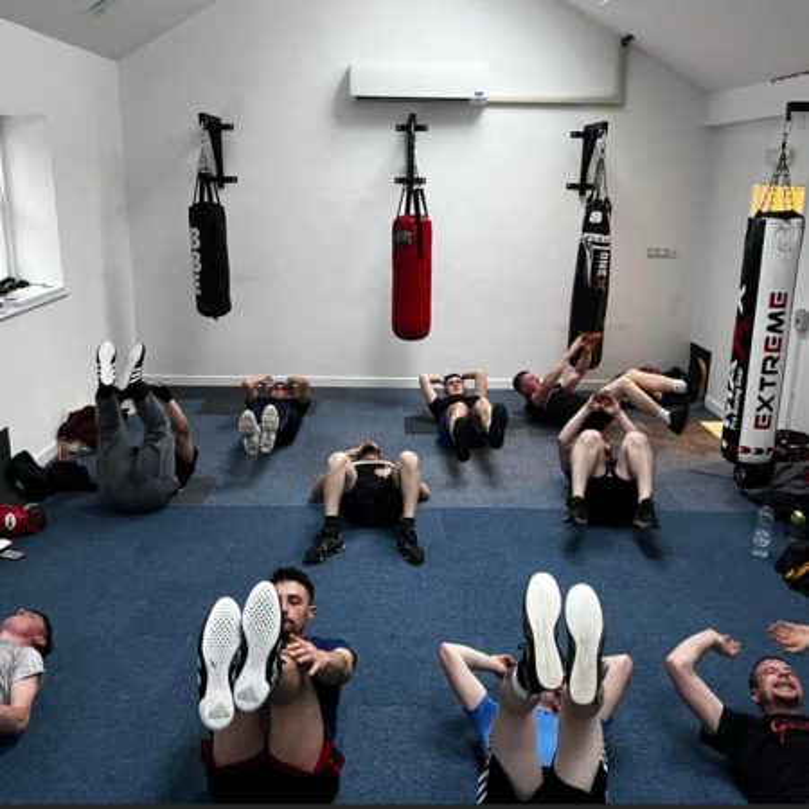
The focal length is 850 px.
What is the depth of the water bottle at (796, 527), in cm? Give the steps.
Edges: (798, 508), (796, 542)
Physical size ~ 16.6 cm
Size in the image = sqrt((798 - 796)**2 + (542 - 508)**2) = 34 px
Depth = focal length * physical size / size in the image = 850 * 16.6 / 34 = 415.0 cm
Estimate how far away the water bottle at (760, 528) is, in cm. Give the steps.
Edges: (766, 505), (760, 558)
Physical size ~ 26.5 cm
Size in the image = sqrt((766 - 760)**2 + (558 - 505)**2) = 53 px
Depth = focal length * physical size / size in the image = 850 * 26.5 / 53 = 425.0 cm
